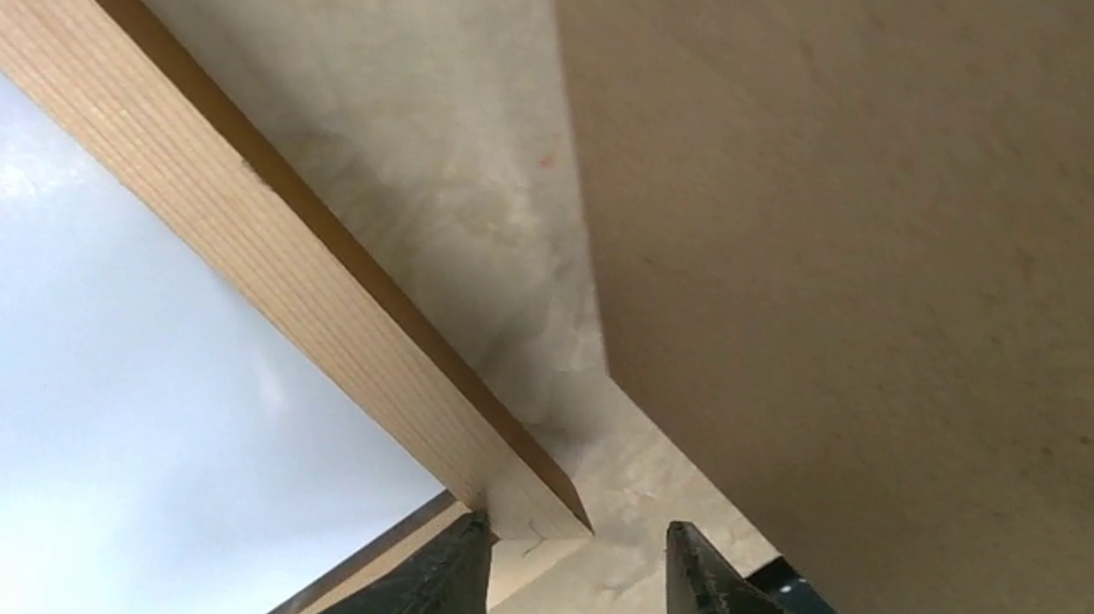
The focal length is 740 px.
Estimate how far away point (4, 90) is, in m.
0.105
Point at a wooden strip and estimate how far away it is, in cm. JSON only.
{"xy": [79, 43], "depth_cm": 9.6}
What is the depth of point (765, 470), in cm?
11.9
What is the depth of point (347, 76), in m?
0.118
